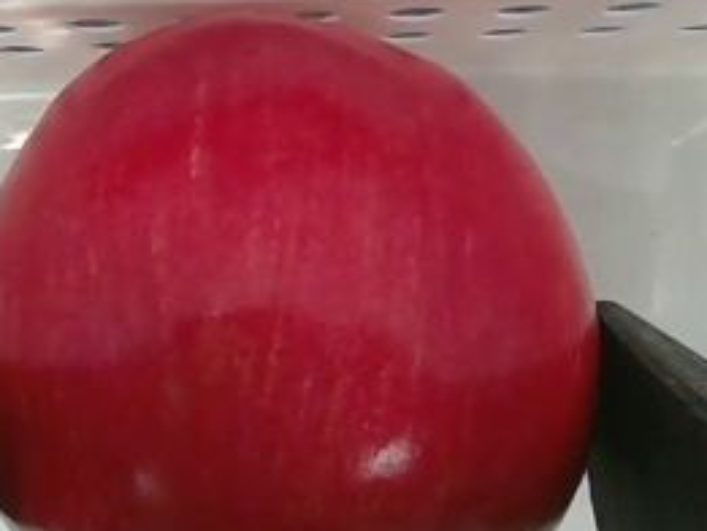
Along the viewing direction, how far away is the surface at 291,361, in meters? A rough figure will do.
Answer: around 0.10 m
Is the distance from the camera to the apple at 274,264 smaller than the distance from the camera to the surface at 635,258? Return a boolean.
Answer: true
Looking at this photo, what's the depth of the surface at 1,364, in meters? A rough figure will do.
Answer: around 0.11 m
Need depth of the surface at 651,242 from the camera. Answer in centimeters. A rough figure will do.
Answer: around 18 cm
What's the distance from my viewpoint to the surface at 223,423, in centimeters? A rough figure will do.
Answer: around 10 cm
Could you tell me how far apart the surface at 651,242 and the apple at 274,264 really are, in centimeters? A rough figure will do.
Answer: around 10 cm
